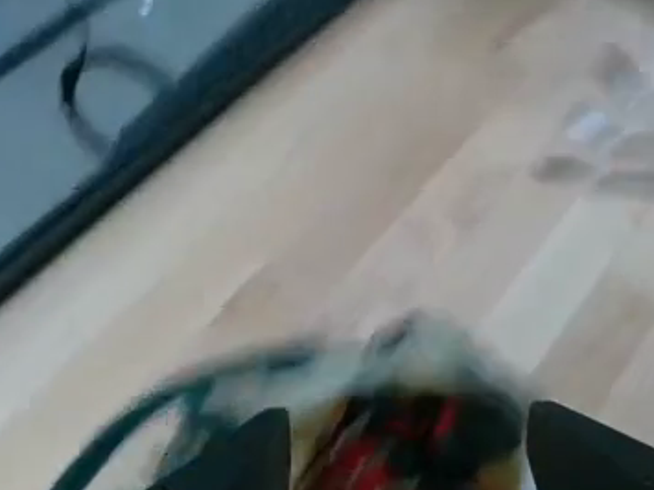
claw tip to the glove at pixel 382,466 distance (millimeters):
162
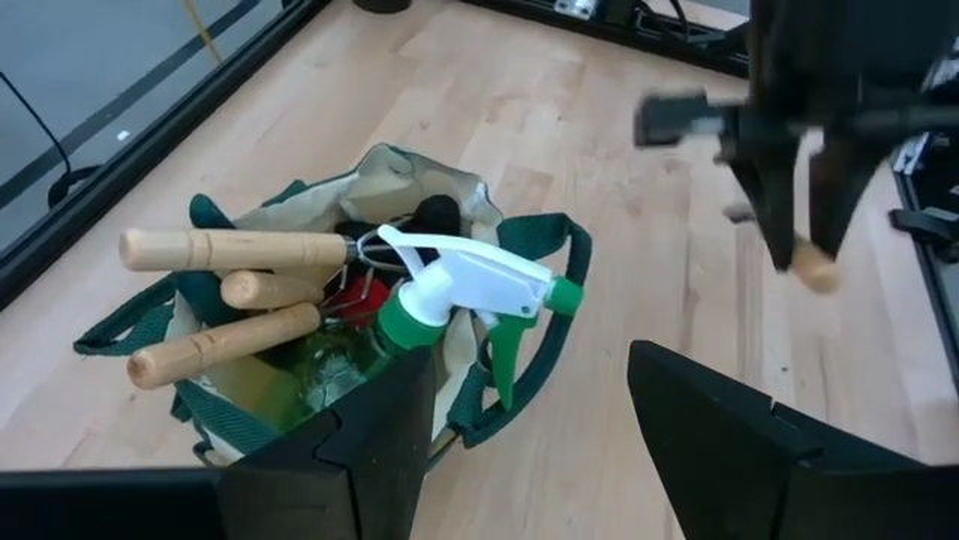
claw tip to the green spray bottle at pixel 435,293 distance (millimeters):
108
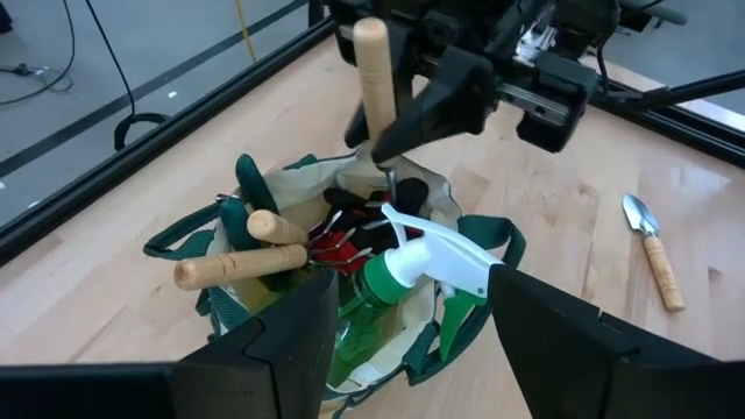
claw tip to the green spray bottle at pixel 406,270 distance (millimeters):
110
